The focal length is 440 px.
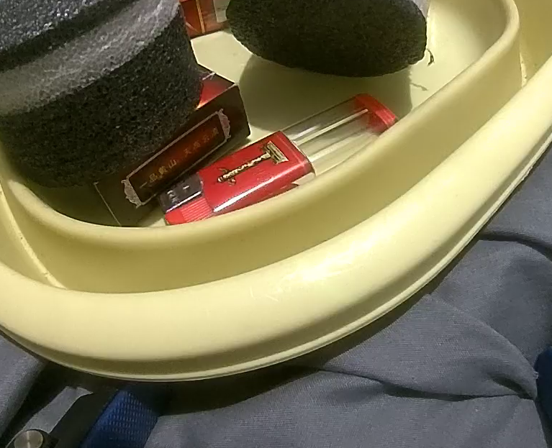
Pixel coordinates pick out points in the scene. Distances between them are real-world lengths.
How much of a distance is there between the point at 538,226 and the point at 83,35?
116 mm

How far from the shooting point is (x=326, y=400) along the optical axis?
0.097 m

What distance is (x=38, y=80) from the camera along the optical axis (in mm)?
86

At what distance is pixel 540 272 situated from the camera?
0.095m

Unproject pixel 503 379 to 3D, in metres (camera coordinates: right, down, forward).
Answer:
(0.054, 0.039, 0.093)

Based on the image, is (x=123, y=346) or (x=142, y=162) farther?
(x=142, y=162)

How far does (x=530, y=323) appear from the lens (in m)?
0.097

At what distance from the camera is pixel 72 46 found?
84mm

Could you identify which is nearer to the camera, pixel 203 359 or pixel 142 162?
pixel 203 359

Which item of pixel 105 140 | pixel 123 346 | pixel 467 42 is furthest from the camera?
pixel 467 42

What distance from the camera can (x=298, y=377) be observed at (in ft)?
0.329

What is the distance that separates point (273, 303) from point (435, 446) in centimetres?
5.5

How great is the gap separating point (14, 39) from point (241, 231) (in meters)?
0.067

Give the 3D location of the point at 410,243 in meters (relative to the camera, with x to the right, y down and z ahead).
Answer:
(0.023, 0.004, 0.075)

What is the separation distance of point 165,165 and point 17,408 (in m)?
0.079

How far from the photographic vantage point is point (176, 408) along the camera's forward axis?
3.96 inches

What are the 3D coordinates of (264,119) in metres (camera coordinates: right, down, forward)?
(-0.005, -0.037, 0.155)

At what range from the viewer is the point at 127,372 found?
0.076 metres

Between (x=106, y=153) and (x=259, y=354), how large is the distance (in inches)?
2.54

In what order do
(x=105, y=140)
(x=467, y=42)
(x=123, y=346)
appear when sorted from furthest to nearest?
(x=467, y=42) → (x=105, y=140) → (x=123, y=346)

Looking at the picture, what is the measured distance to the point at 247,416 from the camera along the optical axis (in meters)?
0.097

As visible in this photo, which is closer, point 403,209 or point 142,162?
point 403,209
